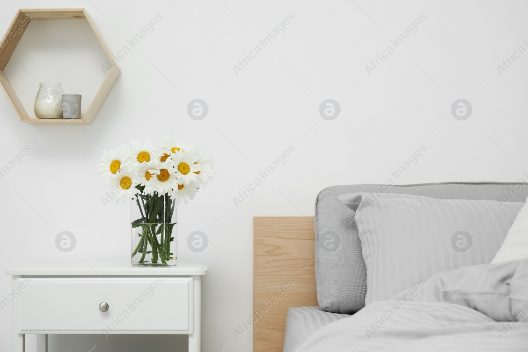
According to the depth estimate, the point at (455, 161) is 168 cm from the camera.
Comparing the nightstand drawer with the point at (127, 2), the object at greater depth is the point at (127, 2).
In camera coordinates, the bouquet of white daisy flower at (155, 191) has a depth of 138 cm.
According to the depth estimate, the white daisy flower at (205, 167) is 142 cm from the camera.
